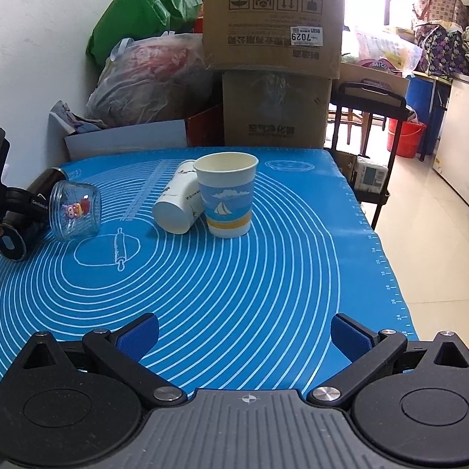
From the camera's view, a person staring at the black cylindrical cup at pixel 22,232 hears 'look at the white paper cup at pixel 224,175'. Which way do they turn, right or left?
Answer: right
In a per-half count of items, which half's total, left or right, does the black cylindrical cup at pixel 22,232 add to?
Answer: left
